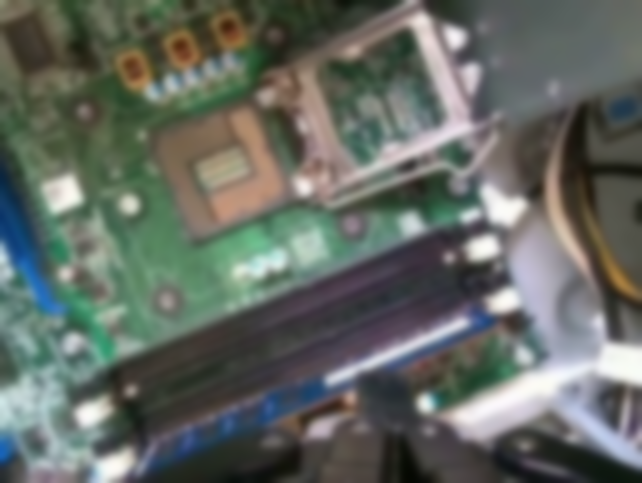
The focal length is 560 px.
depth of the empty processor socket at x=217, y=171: 20.8 centimeters
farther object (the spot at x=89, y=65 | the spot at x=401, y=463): the spot at x=89, y=65
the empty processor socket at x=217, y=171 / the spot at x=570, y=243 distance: 14.1 centimeters
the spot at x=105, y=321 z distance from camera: 21.1 centimeters
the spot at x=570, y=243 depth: 21.8 centimeters
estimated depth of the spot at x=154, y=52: 20.4 centimeters
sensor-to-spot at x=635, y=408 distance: 20.8 centimeters
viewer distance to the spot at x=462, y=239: 19.9 centimeters
